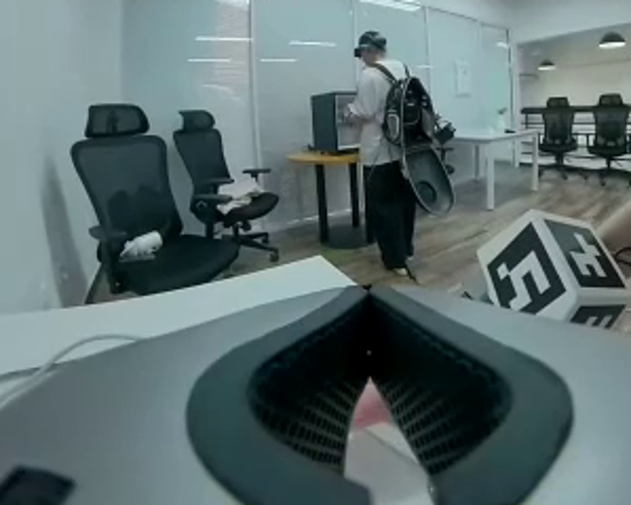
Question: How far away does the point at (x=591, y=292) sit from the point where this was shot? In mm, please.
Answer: ~145 millimeters.

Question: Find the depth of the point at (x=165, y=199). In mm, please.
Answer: ~1738 millimeters.

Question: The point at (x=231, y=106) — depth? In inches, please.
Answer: ~100.9 inches.

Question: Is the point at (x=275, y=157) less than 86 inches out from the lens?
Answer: No.

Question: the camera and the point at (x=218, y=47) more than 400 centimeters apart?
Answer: No.

